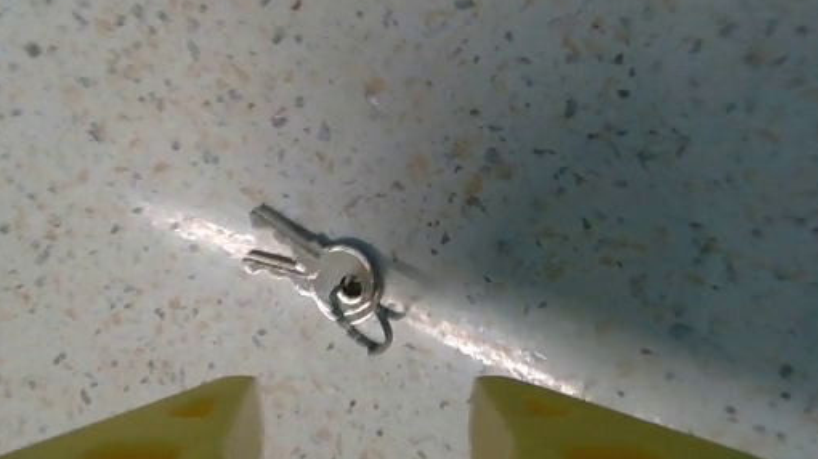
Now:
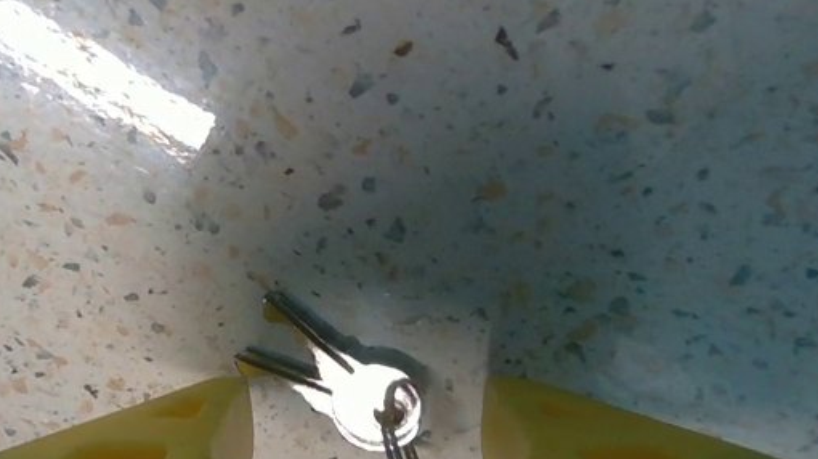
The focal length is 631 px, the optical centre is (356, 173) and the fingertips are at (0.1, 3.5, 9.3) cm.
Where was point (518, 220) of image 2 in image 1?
[399, 103]
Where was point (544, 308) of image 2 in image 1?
[440, 171]
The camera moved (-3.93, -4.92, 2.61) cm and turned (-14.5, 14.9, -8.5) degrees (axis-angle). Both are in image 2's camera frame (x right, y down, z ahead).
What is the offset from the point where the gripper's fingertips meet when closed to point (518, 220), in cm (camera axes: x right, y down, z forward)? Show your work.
Same point in image 1: (399, 103)
Lens distortion: small
Without the rotation = (399, 103) rotated by (14.5, -14.9, 8.5) degrees = (254, -75)
Disparity in y = -75 - 220 = -295 px
Pixels from centre = -75 - 173 = -248 px
Depth = (focal length * move down - pixels from centre * move ahead) / disparity = (631 * (-4.92) - (-248) * 2.61) / (-295) = (-3104.52 - (-647.28)) / (-295) = -2457.24 / (-295) = 8.3 cm
Right of the camera = (x - centre x) * depth / focal length = (518 - 356) * 8.3 / 631 = 2.1 cm
Down from the camera = (y - centre y) * depth / focal length = (220 - 173) * 8.3 / 631 = 0.6 cm
Offset = (right, down, depth) - fingertips = (2.1, 0.6, 8.3) - (0.1, 3.5, 9.3) = (2.0, -2.9, -1.0) cm
Between the fingers? no
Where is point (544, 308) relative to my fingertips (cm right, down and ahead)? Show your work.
Same point in image 1: (440, 171)
Lens distortion: small
Without the rotation = (440, 171) rotated by (14.5, -14.9, 8.5) degrees = (286, 8)
Disparity in y = 8 - 308 = -300 px
Pixels from centre = 8 - 173 = -165 px
Depth = (focal length * move down - pixels from centre * move ahead) / disparity = (631 * (-4.92) - (-165) * 2.61) / (-300) = (-3104.52 - (-430.65)) / (-300) = -2673.87 / (-300) = 8.9 cm
Right of the camera = (x - centre x) * depth / focal length = (544 - 356) * 8.9 / 631 = 2.7 cm
Down from the camera = (y - centre y) * depth / focal length = (308 - 173) * 8.9 / 631 = 1.9 cm
Offset = (right, down, depth) - fingertips = (2.7, 1.9, 8.9) - (0.1, 3.5, 9.3) = (2.6, -1.6, -0.4) cm
Between the fingers? maybe
